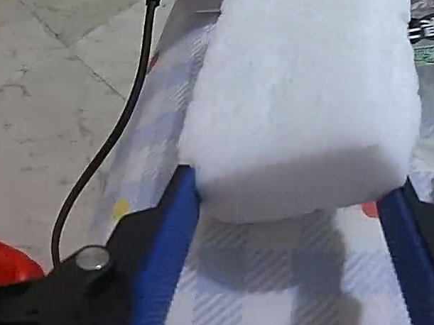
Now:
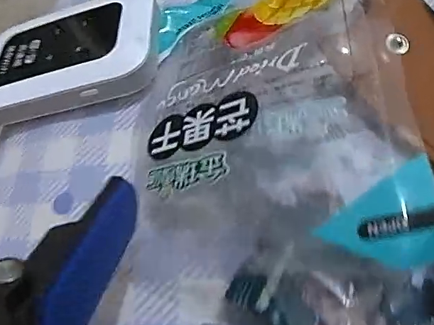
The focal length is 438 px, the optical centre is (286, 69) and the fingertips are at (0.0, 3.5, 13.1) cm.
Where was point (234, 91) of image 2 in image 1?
out of view
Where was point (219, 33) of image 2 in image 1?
out of view
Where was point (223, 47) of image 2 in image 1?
out of view
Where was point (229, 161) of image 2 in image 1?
out of view
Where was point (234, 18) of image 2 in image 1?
out of view
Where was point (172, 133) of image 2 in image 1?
[411, 29]
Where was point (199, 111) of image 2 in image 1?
[433, 17]
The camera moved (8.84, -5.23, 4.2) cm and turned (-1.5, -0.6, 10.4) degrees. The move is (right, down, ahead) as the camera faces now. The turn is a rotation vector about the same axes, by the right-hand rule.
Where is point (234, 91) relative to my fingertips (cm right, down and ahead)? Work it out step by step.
In image 1: out of view, so can't triangulate
Depth ≈ 13.8 cm
Right of the camera = (x - centre x) × depth / focal length = (234 - 286) × 13.8 / 438 = -1.6 cm
Down from the camera = (y - centre y) × depth / focal length = (91 - 69) × 13.8 / 438 = 0.7 cm
Offset = (right, down, depth) - fingertips = (-1.6, 0.7, 13.8) - (0.0, 3.5, 13.1) = (-1.6, -2.8, 0.7) cm
Between the fingers? no
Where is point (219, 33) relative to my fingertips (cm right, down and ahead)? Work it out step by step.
In image 1: out of view, so can't triangulate
Depth ≈ 17.3 cm
Right of the camera = (x - centre x) × depth / focal length = (219 - 286) × 17.3 / 438 = -2.6 cm
Down from the camera = (y - centre y) × depth / focal length = (33 - 69) × 17.3 / 438 = -1.4 cm
Offset = (right, down, depth) - fingertips = (-2.6, -1.4, 17.3) - (0.0, 3.5, 13.1) = (-2.6, -4.9, 4.2) cm
Between the fingers? no
